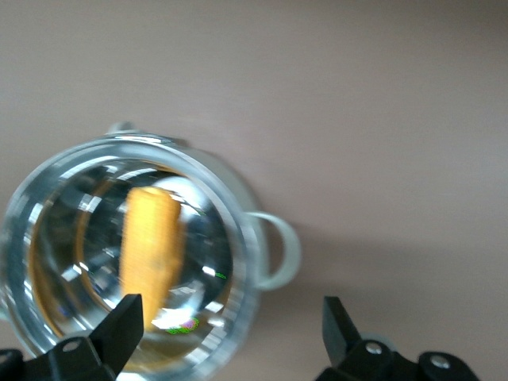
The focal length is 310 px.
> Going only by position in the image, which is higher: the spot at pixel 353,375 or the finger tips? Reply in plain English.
In the image, the finger tips appear higher than the spot at pixel 353,375.
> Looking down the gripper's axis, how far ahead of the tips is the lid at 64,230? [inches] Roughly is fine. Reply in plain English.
Ignoring sideways offset, the lid at 64,230 is ahead of the fingertips along the gripper's pointing direction by 6in.
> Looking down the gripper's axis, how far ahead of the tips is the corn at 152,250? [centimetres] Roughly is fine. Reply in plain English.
The gripper's remaining advance to be level with the corn at 152,250 is 15cm.
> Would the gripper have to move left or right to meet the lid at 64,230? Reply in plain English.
To line up with the lid at 64,230, the gripper must shift left.
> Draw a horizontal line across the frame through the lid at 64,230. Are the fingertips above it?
No.
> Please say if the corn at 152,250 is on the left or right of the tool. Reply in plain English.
Horizontally, the corn at 152,250 is offset from the gripper to the left.
